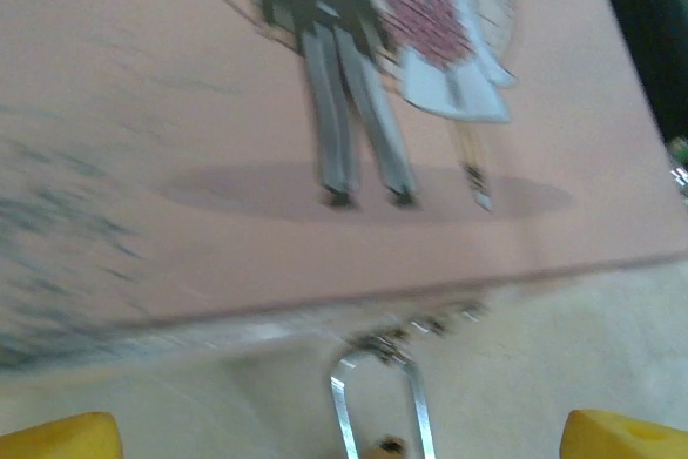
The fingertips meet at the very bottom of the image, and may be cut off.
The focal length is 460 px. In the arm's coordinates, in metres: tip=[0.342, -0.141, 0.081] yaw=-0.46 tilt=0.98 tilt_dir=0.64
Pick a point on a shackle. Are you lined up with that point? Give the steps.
Shackle: at (377, 414)
Where the gripper would land if lowered vertically: (227, 441)
Error right in the picture ≈ 0.057 m
Error up in the picture ≈ 0.009 m
Picture right, in the arm's axes = (cos(yaw), sin(yaw)) = (cos(-0.46), sin(-0.46)) = (0.896, -0.444)
Picture up, in the arm's axes = (-sin(yaw), cos(yaw)) = (0.444, 0.896)
Move = error right * picture right + error up * picture up = 0.057 * (0.896, -0.444) + 0.009 * (0.444, 0.896) = (0.055, -0.017) m
Goal = tip + move = (0.342, -0.141) + (0.055, -0.017) = (0.397, -0.158) m
Length of the move = sqrt(0.055^2 + (-0.017)^2) = 0.058 m
Lined up (within 0.02 m)? 0.058 >= 0.02, so no
